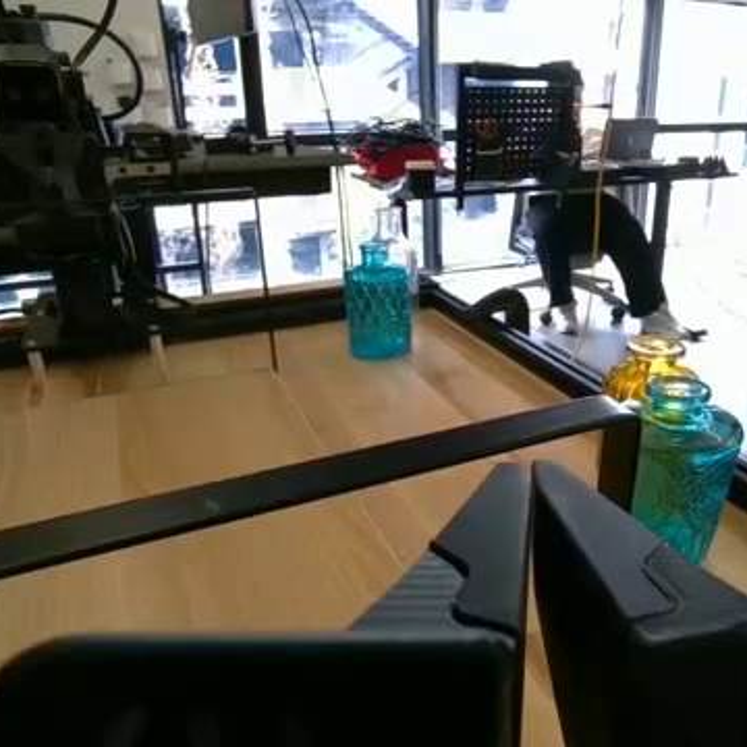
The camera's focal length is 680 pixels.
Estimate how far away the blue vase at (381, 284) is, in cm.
66.9
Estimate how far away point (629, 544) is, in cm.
7.4
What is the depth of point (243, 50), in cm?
139.0
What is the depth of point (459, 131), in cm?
241.4
